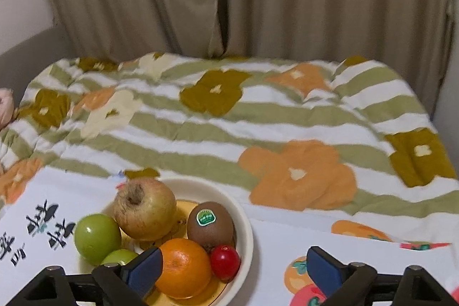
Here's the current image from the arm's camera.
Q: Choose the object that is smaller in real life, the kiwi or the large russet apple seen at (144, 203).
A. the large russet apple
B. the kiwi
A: B
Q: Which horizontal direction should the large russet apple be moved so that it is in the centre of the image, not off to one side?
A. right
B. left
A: A
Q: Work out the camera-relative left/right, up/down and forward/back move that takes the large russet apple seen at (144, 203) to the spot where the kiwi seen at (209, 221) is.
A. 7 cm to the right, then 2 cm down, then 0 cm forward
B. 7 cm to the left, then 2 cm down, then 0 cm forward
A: A
